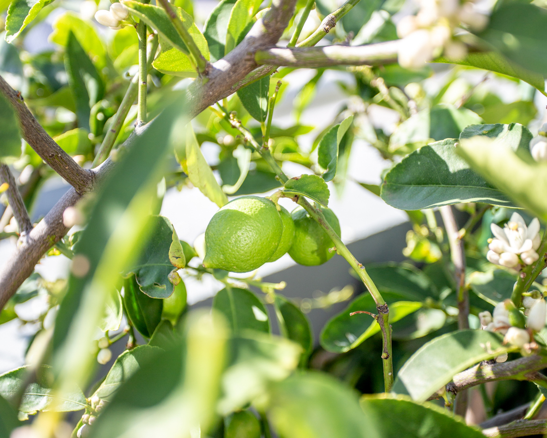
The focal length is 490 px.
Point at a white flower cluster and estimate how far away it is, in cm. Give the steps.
Position in the image: (514, 242)
Edges: (488, 260), (539, 224)
Span in pixels = √((539 − 488)² + (260 − 224)²) = 62 px
Physical span ≈ 3.6 cm
Distance from the camera = focal length × physical span ÷ span in pixels = 490 × 3.6 ÷ 62 = 28.5 cm
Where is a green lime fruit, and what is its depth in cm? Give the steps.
Position in the image: (243, 235)
Edges: (205, 267), (274, 205)
Span in pixels = √((274 − 205)² + (267 − 205)²) = 93 px
Physical span ≈ 5.3 cm
Distance from the camera = focal length × physical span ÷ span in pixels = 490 × 5.3 ÷ 93 = 27.9 cm
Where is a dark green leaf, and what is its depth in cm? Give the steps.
Position in the image: (449, 172)
Edges: (382, 197), (531, 138)
Span in pixels = √((531 − 382)² + (197 − 138)²) = 160 px
Physical span ≈ 9.7 cm
Distance from the camera = focal length × physical span ÷ span in pixels = 490 × 9.7 ÷ 160 = 29.7 cm
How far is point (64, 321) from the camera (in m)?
0.169
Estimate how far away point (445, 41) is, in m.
0.192
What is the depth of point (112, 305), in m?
0.290
